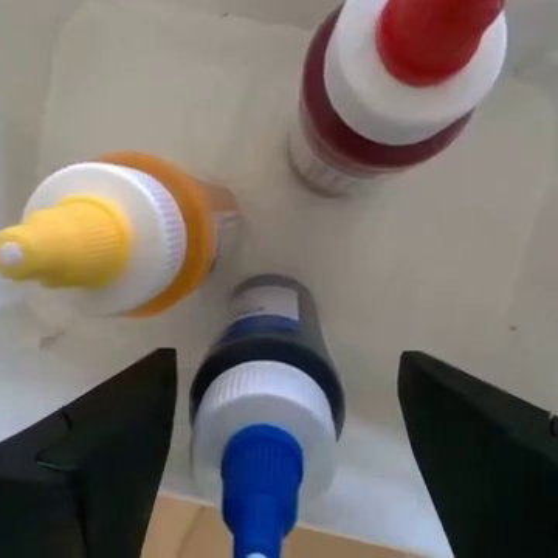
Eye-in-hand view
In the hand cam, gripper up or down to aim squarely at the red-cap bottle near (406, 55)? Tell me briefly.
Shift up, then it points at the red-cap bottle near (406, 55).
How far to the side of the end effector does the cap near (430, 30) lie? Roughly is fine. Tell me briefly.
Estimate: 17 mm right.
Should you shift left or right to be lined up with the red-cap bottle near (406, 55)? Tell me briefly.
That's right.
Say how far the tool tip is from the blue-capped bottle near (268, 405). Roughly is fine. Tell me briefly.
About 22 mm.
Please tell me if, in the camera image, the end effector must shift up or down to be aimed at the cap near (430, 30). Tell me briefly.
Shift up, then it points at the cap near (430, 30).
